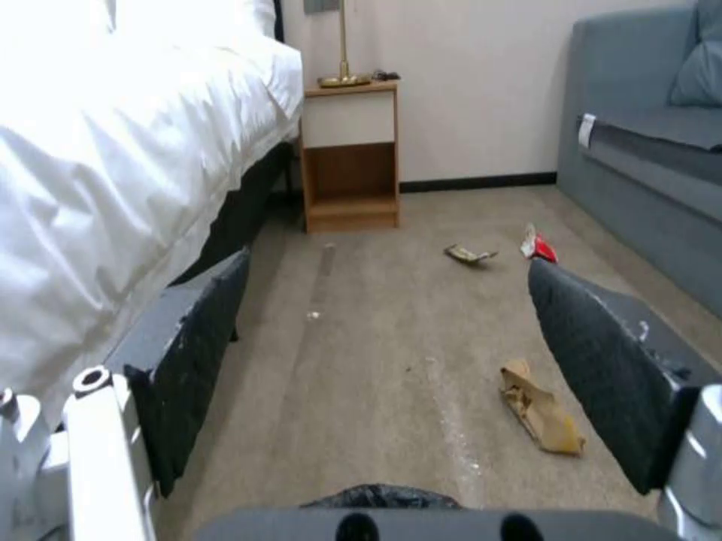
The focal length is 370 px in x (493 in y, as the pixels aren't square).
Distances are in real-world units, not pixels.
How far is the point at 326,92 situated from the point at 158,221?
3.340 ft

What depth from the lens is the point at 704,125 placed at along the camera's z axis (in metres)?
1.158

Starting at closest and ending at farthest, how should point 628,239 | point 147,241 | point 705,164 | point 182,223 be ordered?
point 147,241 < point 182,223 < point 705,164 < point 628,239

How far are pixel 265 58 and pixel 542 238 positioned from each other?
1.115m

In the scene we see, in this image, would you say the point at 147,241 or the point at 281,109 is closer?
the point at 147,241

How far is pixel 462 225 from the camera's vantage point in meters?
1.562

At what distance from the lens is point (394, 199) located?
1633 mm

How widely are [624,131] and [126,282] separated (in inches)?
59.21

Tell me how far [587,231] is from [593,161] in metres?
0.233

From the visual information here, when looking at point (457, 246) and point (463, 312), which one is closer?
point (463, 312)

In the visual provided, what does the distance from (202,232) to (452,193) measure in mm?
1476

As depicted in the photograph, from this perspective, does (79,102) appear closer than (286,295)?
Yes

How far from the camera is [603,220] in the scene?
4.732ft

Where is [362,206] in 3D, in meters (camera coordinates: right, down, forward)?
(0.012, -0.205, 1.612)

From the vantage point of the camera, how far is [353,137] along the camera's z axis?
146.5 cm

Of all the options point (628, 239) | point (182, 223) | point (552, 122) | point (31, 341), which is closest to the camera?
point (31, 341)

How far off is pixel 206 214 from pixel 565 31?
176.1cm

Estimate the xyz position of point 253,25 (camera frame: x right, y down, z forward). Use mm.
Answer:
(-430, -738, 1474)

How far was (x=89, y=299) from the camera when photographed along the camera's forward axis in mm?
391

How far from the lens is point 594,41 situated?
5.142ft

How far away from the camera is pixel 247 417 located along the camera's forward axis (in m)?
0.813

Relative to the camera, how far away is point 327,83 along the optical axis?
1.463 m

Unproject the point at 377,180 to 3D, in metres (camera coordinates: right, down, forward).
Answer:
(0.087, -0.322, 1.792)
